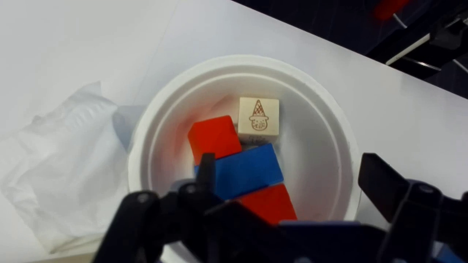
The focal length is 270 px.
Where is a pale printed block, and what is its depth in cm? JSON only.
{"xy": [259, 110], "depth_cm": 20.7}
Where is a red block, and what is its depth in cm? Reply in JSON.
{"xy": [213, 138], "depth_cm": 20.0}
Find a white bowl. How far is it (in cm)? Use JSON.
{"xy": [316, 148], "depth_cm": 22.4}
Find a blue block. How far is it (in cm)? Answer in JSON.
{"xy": [247, 170], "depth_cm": 19.4}
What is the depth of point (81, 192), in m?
0.168
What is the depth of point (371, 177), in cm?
14.5
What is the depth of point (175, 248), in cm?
17.6
